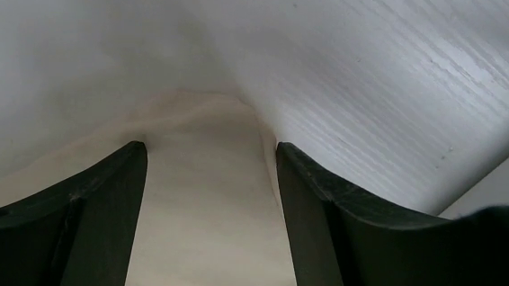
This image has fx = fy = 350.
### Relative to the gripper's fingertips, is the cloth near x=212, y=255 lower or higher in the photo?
In the photo, the cloth near x=212, y=255 appears lower than the gripper's fingertips.

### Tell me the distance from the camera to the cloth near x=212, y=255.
Somewhere near 7.7in.

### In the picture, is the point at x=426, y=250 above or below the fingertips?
The point at x=426, y=250 appears below the fingertips in the picture.

